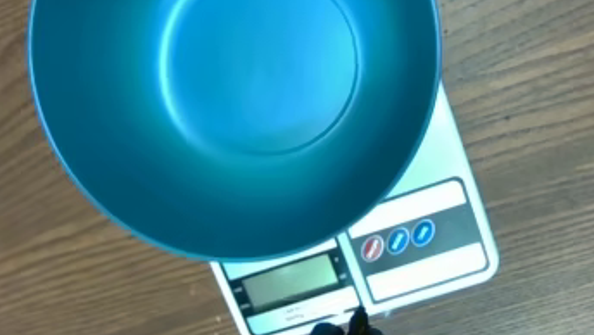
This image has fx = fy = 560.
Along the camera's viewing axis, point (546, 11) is 11 in out.
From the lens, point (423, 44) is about 9 in away.
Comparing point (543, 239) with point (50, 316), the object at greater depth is point (50, 316).
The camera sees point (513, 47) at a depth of 12 in.
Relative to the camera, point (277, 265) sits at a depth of 12 in.
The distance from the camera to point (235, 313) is 13 in.
